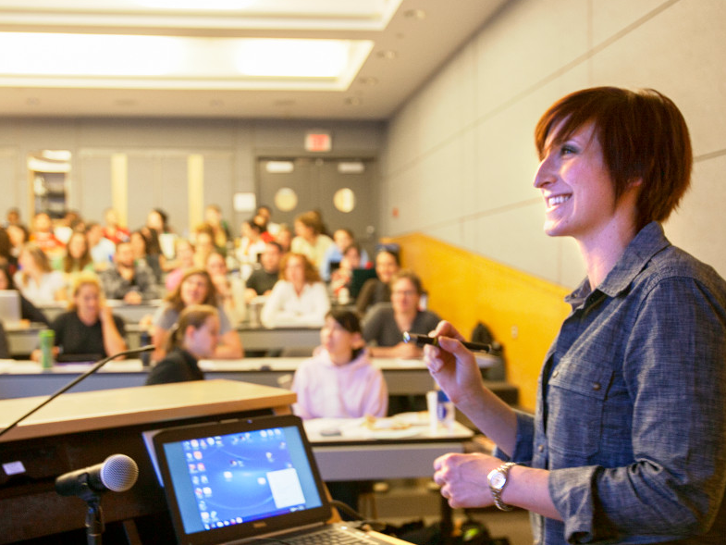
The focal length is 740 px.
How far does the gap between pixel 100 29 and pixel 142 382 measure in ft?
11.9

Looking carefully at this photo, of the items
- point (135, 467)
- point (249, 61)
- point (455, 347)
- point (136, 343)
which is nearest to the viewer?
point (135, 467)

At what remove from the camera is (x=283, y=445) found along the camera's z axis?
162 cm

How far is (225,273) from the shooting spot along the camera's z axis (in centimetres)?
724

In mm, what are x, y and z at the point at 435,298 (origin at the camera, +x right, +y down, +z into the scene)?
(851, 308, 8851)

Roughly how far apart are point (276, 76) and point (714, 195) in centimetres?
686

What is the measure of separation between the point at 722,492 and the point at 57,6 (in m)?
6.77

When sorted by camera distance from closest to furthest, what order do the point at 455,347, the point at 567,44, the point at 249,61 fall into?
the point at 455,347 < the point at 567,44 < the point at 249,61

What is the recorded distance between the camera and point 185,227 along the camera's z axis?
461 inches

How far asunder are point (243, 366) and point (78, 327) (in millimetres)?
1642

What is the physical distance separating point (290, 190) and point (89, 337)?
664 centimetres

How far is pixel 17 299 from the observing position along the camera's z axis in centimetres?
606

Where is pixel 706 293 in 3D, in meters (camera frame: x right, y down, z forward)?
(0.51, 0.03, 1.13)

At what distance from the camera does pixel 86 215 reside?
11.4m

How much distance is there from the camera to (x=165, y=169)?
11.5 metres

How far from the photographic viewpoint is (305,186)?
39.5 feet

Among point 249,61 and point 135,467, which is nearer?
point 135,467

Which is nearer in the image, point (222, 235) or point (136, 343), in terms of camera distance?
point (136, 343)

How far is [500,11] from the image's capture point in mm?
6548

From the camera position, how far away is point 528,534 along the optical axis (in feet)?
13.2

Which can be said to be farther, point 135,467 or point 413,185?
point 413,185

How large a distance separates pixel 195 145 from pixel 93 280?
20.3 ft

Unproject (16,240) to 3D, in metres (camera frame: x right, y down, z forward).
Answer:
(-4.78, -0.45, 9.91)
